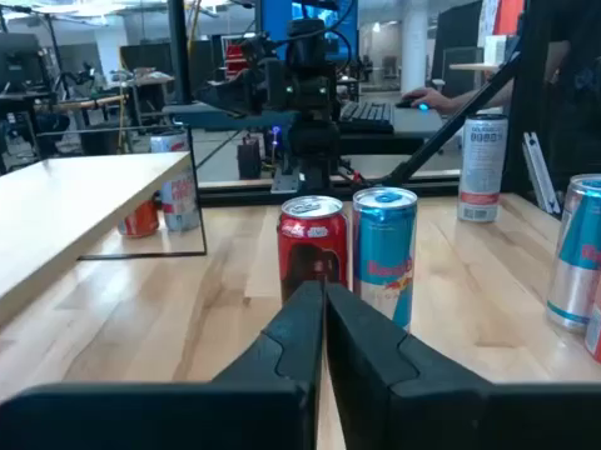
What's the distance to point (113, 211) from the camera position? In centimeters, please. 30.6 cm from the camera.
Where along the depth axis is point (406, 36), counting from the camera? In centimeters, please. Maybe 381.5 cm.
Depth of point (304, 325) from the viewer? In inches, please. Looks like 3.0 in.
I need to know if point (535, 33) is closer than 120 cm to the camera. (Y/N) Y
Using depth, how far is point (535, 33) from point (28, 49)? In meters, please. 4.251 m
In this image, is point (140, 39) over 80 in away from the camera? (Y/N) Y
